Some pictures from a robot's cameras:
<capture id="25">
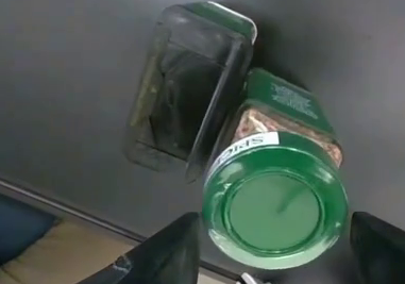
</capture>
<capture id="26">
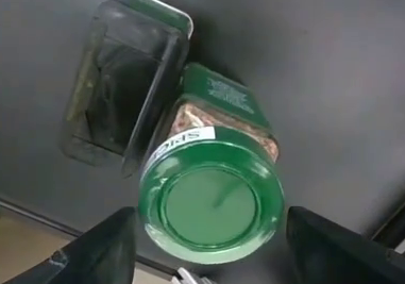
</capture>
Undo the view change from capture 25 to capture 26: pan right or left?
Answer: left
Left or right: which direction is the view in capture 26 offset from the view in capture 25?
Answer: right
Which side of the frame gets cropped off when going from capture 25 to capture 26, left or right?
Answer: left
